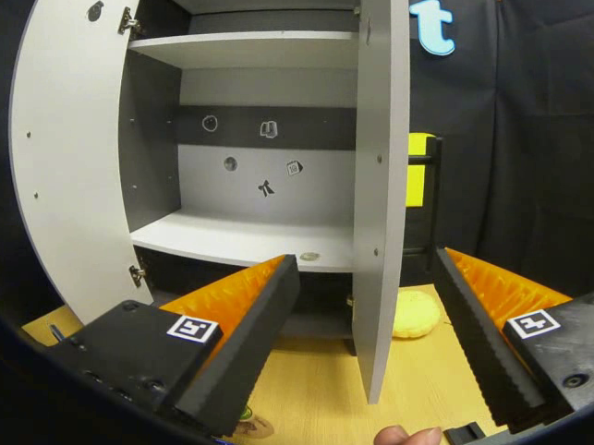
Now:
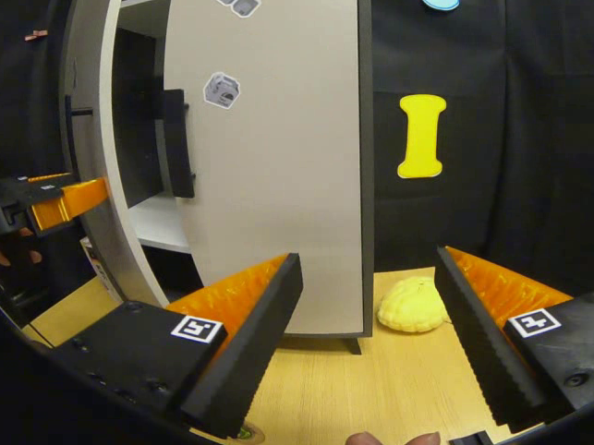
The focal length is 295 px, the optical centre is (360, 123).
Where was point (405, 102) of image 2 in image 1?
hidden
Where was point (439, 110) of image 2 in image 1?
[433, 147]
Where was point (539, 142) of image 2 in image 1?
[522, 175]
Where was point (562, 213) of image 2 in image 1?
[542, 238]
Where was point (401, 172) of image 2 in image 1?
hidden
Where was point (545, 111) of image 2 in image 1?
[529, 146]
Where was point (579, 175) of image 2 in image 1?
[558, 204]
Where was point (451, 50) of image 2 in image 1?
[445, 90]
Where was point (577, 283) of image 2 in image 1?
hidden
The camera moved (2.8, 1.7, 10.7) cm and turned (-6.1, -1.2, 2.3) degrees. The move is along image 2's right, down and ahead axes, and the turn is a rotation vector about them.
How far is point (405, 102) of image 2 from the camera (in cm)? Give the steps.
Match in image 1: hidden, so can't triangulate
Depth by eye ≈ 98.7 cm
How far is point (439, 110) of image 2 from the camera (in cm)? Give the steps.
Match in image 1: (433, 147)
Lens distortion: small
Corrected for the turn = (433, 147) rotated by (6.1, 1.2, -2.3) degrees = (440, 113)
Parallax in y = 113 - 110 = 3 px, too small to triangulate
Depth by eye ≈ 100.6 cm
